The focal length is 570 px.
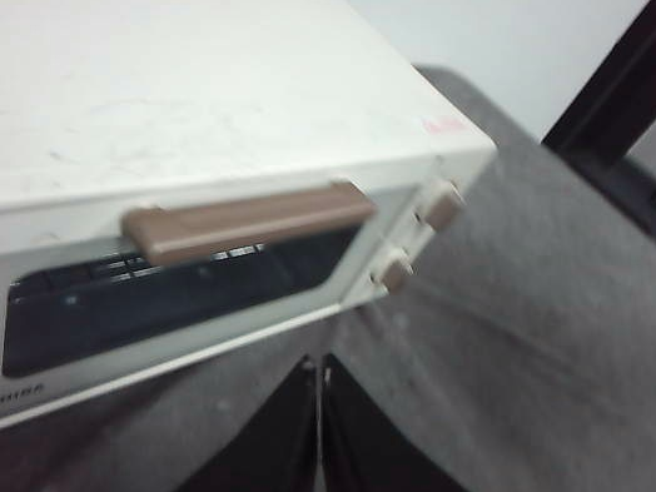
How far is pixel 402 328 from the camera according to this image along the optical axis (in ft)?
1.802

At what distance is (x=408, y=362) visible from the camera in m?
0.521

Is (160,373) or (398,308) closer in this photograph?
(160,373)

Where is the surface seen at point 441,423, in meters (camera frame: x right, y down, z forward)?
(0.096, 0.151, 0.487)

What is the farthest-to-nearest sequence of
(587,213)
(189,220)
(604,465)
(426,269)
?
1. (587,213)
2. (426,269)
3. (604,465)
4. (189,220)

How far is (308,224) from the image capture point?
287 millimetres

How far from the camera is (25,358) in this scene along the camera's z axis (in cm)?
28.8

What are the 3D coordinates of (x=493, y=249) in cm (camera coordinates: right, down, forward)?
(20.9, 0.5, 72.0)

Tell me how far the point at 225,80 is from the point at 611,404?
514 millimetres

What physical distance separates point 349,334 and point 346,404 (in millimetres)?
424

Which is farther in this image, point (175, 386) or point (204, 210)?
point (175, 386)

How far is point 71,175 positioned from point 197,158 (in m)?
0.057

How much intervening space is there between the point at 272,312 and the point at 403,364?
0.155m

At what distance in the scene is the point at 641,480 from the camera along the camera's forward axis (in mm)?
536

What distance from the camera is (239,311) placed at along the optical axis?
1.280 feet

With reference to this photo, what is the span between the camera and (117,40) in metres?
0.306

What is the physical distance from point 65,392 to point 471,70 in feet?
3.618

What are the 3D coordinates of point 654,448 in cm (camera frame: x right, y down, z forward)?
(32.4, 20.2, 57.6)

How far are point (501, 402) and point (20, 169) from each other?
0.458m

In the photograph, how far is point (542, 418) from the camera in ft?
1.778

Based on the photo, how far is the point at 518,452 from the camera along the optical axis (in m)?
0.500

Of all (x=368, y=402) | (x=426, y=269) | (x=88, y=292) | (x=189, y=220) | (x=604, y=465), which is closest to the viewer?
(x=368, y=402)
